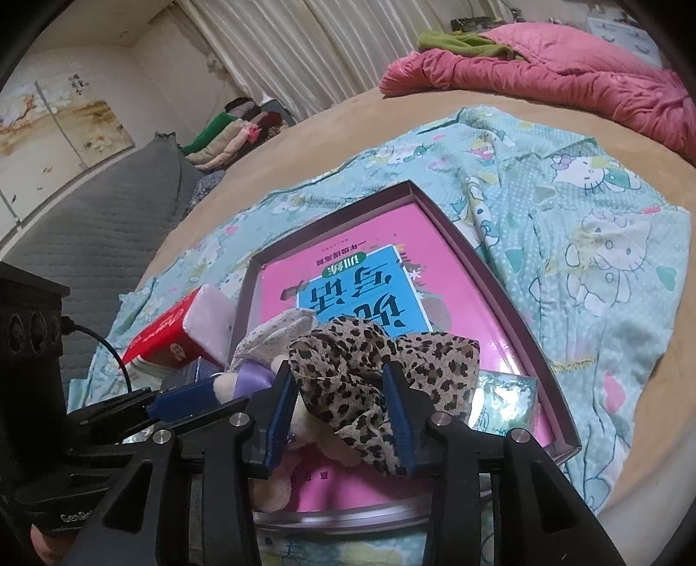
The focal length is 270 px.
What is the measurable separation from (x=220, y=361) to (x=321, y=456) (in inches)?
4.98

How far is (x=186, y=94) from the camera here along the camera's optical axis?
1802mm

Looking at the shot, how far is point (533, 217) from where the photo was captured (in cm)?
20.3

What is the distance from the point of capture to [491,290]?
167mm

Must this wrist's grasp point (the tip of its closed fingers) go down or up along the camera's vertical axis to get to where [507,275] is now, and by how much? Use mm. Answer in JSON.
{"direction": "up", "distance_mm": 53}

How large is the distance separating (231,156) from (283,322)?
1.94m

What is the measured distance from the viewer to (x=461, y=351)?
0.416 ft

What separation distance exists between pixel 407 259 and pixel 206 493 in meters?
0.24

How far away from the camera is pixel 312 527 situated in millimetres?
115

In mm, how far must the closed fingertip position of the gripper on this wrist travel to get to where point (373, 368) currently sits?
15

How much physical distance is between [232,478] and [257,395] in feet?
0.14

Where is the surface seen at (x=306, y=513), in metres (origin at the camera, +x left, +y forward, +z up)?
(0.024, 0.133, -0.141)

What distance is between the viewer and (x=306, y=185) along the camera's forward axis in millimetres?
528

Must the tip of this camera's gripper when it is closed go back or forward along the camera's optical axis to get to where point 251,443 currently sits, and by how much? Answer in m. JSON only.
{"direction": "back", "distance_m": 0.061}

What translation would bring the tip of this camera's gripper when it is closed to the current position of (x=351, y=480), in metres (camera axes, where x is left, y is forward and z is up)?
(-0.004, 0.013, -0.079)

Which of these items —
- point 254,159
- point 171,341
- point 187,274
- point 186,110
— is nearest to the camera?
point 171,341

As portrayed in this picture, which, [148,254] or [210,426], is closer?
[210,426]

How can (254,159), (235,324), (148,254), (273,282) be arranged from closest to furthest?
(235,324) < (273,282) < (148,254) < (254,159)

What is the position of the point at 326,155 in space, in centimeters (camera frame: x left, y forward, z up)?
(4.3, 62.3, 36.7)

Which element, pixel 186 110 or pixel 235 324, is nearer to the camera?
pixel 235 324

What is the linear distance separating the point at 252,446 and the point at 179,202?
1635 mm

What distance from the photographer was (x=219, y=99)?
1.96 metres

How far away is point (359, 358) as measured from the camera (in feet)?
0.44

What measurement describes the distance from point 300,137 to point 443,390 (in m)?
1.19

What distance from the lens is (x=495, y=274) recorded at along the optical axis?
18.2 cm

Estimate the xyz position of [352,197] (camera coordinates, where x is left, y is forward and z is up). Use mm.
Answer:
(-14, 400, 156)

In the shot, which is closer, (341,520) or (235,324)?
(341,520)
